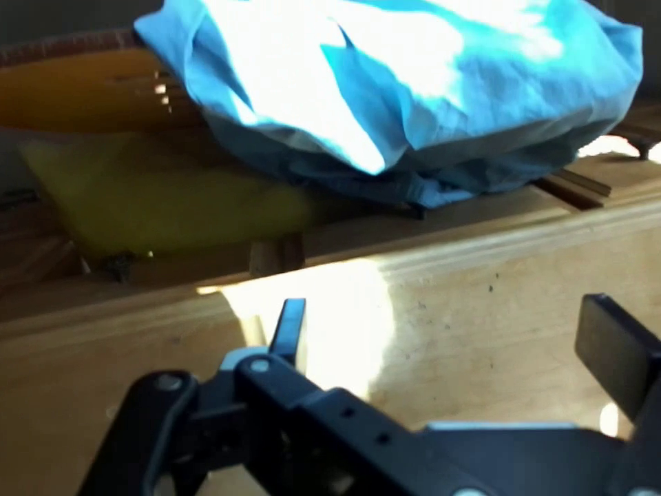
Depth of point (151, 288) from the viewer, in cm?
40.4 cm
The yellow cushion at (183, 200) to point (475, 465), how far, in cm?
51.3 cm
